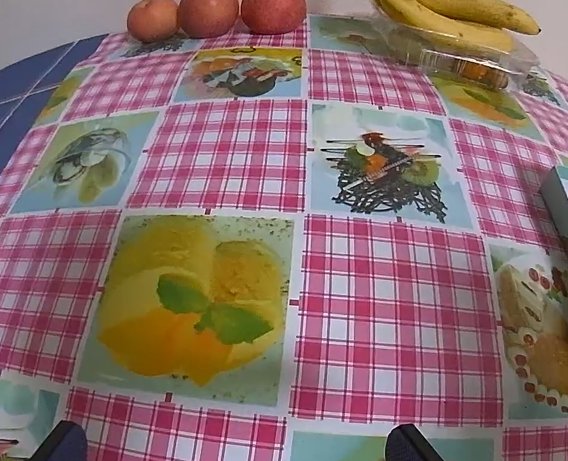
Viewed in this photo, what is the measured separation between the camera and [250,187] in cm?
24.4

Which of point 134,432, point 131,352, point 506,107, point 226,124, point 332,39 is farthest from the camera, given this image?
point 332,39

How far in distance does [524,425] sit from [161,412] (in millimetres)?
204

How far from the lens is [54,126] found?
311 millimetres

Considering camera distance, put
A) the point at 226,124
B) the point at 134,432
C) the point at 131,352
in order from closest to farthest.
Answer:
the point at 134,432, the point at 131,352, the point at 226,124

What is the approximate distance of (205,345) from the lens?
0.178m

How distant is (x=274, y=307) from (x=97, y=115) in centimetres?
26.6

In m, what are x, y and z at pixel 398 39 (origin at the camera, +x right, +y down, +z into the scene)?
(0.123, -0.207, 0.330)

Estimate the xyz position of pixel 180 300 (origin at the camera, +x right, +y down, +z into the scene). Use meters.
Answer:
(-0.058, 0.039, 0.194)

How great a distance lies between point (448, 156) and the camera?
0.267m

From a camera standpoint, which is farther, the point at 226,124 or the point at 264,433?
the point at 226,124

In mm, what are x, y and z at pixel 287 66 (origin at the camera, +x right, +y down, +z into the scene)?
(8, -167, 338)

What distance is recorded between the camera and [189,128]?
0.936 feet

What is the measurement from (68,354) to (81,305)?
32mm

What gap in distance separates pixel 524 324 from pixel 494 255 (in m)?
0.050

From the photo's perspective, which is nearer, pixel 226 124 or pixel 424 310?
pixel 424 310

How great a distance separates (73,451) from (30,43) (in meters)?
0.682

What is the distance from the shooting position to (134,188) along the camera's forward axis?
0.248m

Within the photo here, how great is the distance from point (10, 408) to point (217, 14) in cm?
44.4

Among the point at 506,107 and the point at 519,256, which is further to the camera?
the point at 506,107

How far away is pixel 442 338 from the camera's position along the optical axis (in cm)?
18.1

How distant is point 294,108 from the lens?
29.3cm

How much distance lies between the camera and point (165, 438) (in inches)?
5.80
